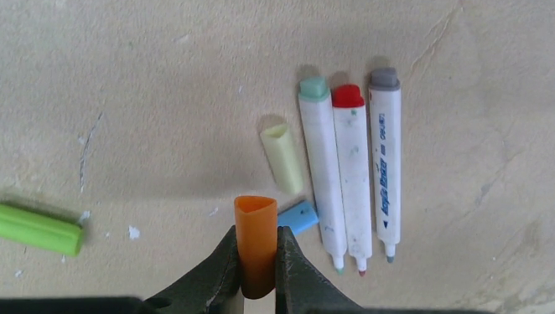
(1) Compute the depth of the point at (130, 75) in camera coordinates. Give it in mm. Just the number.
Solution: 132
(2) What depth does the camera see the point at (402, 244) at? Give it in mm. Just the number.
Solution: 207
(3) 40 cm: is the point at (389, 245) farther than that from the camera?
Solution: No.
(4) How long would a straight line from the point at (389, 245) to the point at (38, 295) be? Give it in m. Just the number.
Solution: 0.177
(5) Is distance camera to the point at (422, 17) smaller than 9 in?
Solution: Yes.
